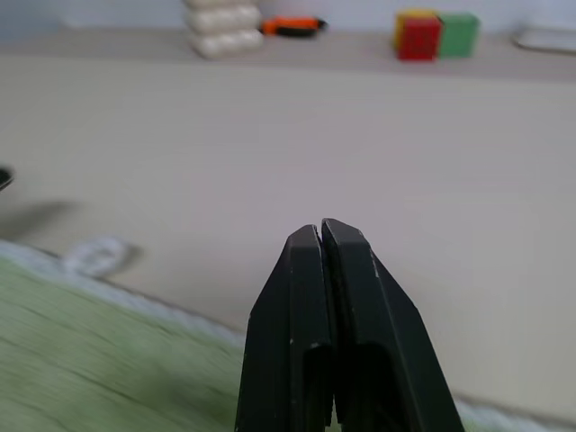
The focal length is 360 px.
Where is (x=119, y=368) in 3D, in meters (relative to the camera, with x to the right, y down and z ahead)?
(-0.059, 0.055, 0.124)

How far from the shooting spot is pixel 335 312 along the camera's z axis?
0.227 feet

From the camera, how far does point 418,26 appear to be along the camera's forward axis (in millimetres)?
384

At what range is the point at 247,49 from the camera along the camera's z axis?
18.82 inches

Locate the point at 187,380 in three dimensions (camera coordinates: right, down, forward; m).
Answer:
(-0.033, 0.056, 0.120)

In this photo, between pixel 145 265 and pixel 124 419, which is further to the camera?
pixel 145 265

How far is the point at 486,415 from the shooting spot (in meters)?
0.11

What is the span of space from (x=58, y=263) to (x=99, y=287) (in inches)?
1.27

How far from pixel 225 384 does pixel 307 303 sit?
7.1cm

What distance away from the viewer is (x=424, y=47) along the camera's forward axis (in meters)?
0.40

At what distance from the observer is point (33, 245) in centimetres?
18.2

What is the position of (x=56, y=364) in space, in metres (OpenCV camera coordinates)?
(-0.084, 0.055, 0.128)

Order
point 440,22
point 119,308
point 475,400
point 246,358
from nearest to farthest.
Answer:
point 246,358, point 475,400, point 119,308, point 440,22

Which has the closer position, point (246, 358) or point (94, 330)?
point (246, 358)

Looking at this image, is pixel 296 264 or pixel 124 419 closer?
pixel 296 264

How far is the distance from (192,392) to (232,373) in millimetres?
14

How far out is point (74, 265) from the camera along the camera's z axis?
0.554 ft

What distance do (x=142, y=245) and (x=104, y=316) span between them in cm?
4.3

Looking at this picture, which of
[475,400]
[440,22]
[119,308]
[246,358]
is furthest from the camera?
[440,22]

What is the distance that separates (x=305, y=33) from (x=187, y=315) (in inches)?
19.21

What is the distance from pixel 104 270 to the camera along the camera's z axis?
165mm

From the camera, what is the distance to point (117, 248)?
17.6cm

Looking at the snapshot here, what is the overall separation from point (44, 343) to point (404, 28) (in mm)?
423
